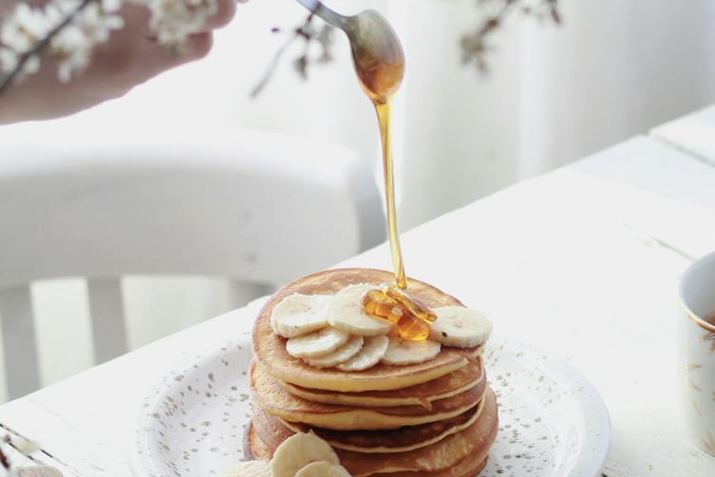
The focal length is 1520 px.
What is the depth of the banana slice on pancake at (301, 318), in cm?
100.0
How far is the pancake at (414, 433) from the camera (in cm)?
96.1
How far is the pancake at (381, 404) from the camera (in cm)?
95.2
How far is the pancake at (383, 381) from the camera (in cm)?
94.5
